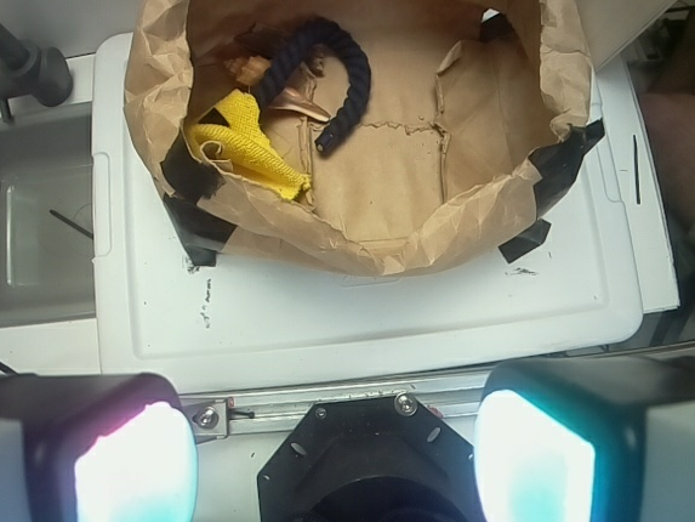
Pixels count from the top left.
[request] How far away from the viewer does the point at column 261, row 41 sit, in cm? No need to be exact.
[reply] 29 centimeters
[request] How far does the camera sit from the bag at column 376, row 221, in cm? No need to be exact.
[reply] 29 centimeters
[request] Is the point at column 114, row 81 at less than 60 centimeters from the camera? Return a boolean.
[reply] true
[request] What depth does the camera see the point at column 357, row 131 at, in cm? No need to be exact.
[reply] 30 centimeters
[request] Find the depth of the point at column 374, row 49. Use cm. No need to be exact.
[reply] 30 centimeters
